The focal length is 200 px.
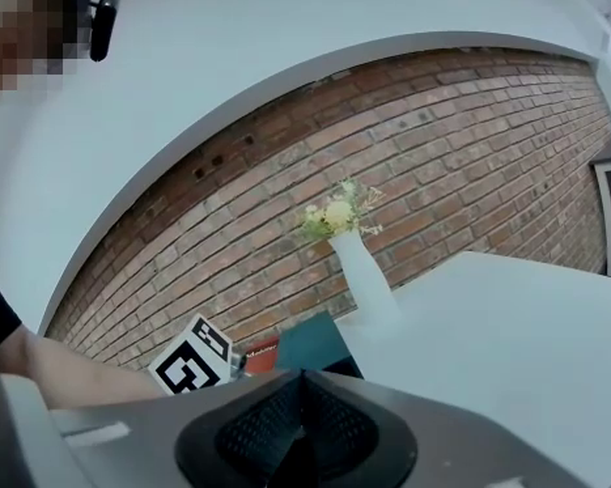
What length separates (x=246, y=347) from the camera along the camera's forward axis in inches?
24.26

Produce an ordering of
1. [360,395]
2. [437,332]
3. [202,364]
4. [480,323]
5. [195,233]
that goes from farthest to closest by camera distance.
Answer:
1. [195,233]
2. [437,332]
3. [480,323]
4. [202,364]
5. [360,395]

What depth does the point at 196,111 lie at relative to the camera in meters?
0.456

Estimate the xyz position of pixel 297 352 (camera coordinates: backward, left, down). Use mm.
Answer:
(-365, 16, 222)

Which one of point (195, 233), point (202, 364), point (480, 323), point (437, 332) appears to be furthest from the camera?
point (195, 233)

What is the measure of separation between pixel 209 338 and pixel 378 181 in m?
0.580

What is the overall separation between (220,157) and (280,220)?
29.0 centimetres

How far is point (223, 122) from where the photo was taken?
20.46 inches

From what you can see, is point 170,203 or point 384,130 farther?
point 170,203

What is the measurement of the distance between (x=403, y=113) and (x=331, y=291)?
2.031ft

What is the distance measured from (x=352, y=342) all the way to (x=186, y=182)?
2.320ft

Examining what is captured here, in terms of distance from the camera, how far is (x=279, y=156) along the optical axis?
58.7 cm

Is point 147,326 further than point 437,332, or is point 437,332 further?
point 147,326

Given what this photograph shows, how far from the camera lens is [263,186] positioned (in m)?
0.593

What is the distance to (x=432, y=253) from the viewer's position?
564mm

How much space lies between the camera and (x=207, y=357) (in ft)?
0.519

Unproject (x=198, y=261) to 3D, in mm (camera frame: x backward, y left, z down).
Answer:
(-616, 362, 50)

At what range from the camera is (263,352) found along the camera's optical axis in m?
0.519

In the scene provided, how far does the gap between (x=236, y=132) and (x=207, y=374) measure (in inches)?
26.32

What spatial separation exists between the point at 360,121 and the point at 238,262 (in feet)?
1.911

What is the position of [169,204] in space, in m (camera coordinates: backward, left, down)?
(-0.617, 0.473, -0.150)

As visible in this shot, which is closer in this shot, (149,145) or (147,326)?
(149,145)

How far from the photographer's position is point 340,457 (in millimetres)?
55
